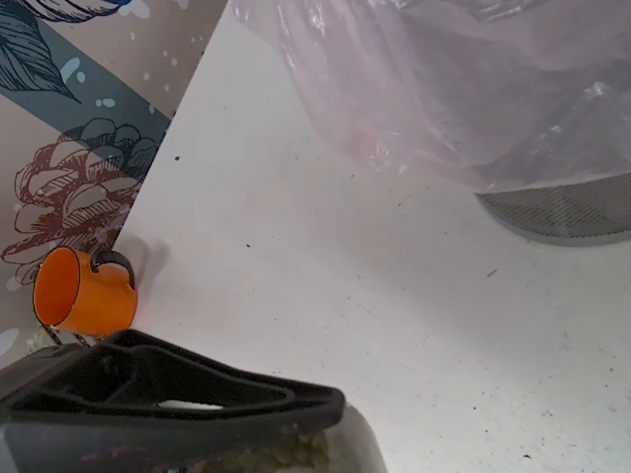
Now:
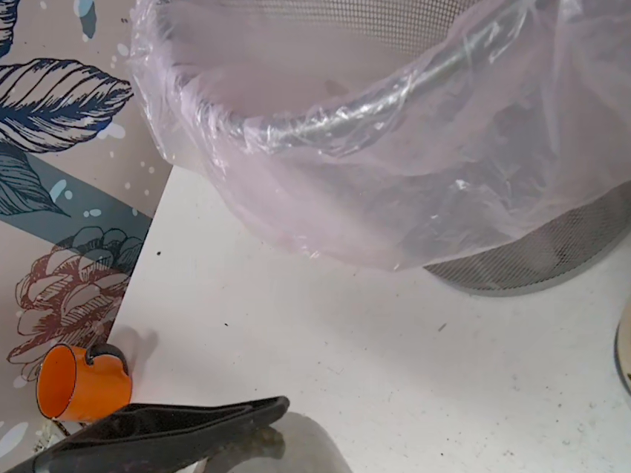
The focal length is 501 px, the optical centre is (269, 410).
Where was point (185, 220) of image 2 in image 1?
[210, 123]
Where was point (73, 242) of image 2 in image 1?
[81, 134]
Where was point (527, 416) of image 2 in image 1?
[574, 378]
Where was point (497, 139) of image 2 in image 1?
out of view
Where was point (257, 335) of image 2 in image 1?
[282, 260]
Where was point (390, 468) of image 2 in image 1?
[416, 417]
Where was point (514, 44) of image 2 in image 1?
out of view
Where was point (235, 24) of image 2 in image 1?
out of view
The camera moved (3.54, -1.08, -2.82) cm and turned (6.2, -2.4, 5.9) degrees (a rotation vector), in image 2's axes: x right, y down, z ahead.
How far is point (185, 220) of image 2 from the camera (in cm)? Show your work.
Same point in image 1: (210, 123)
Lens distortion: small, but non-square pixels can throw off triangulation
Estimated depth ≈ 63.3 cm
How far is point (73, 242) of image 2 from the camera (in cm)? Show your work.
Same point in image 1: (81, 134)
Lens distortion: small, but non-square pixels can throw off triangulation
Estimated depth ≈ 68.3 cm
